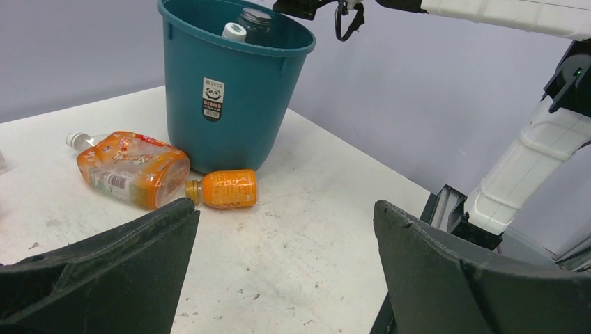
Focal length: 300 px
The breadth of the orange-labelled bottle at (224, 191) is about 6.1 centimeters.
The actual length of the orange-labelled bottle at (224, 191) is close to 11.6 centimeters.
